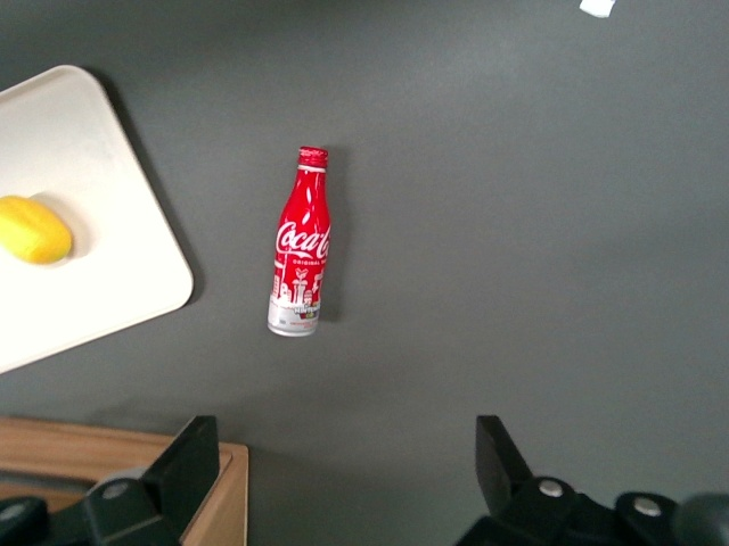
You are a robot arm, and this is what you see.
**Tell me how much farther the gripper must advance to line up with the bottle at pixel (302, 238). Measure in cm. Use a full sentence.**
Only counting the approach direction, the bottle at pixel (302, 238) is forward of the fingertip plane by 27.1 cm.

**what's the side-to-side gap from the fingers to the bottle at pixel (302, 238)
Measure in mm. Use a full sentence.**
Taken left-right from the claw, the bottle at pixel (302, 238) is located 56 mm left.

